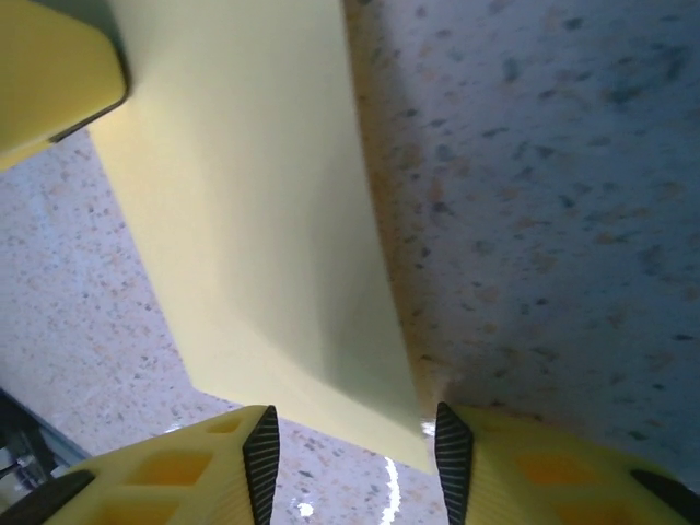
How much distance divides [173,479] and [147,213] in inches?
3.34

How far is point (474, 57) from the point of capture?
0.207 feet

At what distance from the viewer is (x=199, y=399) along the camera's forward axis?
0.157m

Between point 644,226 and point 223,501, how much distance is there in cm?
7.0

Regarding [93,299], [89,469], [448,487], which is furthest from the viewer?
[93,299]

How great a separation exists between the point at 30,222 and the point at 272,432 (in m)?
0.158

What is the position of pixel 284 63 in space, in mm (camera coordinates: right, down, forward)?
(-13, -39, 81)

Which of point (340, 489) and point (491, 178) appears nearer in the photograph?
point (491, 178)

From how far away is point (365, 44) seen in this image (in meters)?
0.071

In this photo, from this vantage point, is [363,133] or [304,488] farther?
[304,488]

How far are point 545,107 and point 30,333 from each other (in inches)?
11.00

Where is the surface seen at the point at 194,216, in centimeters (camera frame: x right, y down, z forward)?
(-4.2, -1.4, 11.4)

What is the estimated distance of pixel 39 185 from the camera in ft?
0.516

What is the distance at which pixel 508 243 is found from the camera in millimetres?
72

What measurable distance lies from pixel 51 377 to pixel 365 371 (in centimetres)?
23.5

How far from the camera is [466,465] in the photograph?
2.92 inches

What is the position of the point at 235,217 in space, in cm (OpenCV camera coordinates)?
(-2.9, -1.2, 10.5)

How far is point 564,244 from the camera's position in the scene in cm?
6.7

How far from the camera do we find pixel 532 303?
0.074 metres

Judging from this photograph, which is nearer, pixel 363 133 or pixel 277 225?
pixel 363 133

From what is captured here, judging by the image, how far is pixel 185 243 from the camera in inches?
4.78

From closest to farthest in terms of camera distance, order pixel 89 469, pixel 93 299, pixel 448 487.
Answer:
pixel 89 469 → pixel 448 487 → pixel 93 299

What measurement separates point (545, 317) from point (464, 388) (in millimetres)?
25
